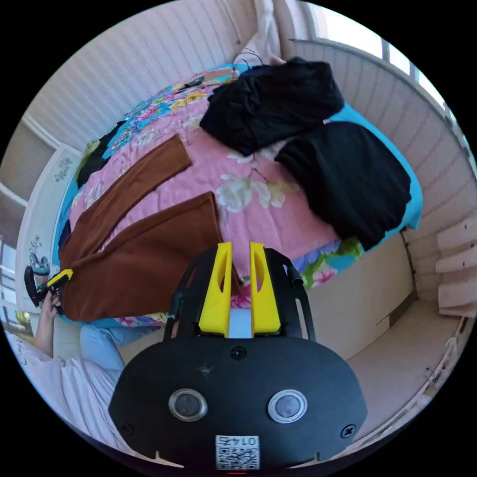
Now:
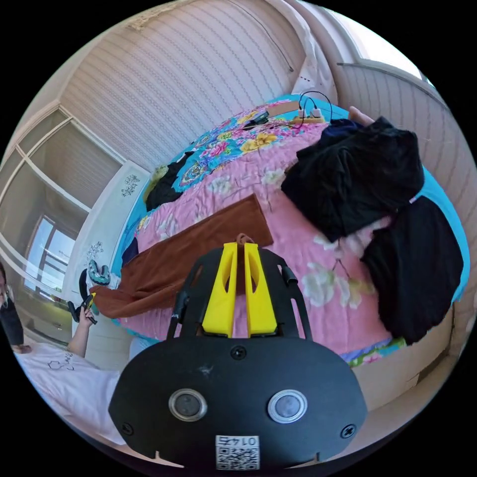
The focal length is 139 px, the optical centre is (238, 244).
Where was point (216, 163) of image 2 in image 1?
[145, 124]
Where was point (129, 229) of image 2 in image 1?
[63, 215]
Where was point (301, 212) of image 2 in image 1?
[217, 139]
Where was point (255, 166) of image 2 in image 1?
[180, 116]
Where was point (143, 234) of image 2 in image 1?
[75, 211]
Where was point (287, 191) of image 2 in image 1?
[205, 126]
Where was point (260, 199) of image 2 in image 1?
[180, 138]
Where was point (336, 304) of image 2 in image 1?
[256, 206]
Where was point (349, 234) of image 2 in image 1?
[263, 148]
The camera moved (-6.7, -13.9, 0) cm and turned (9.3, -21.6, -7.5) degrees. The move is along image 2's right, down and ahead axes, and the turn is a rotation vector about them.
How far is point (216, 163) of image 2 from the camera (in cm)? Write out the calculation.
In image 1: (145, 124)
Lens distortion: too large to triangulate
Depth ≈ 72.3 cm
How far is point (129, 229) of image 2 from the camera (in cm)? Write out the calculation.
In image 1: (63, 215)
Lens distortion: too large to triangulate
Depth ≈ 113.2 cm
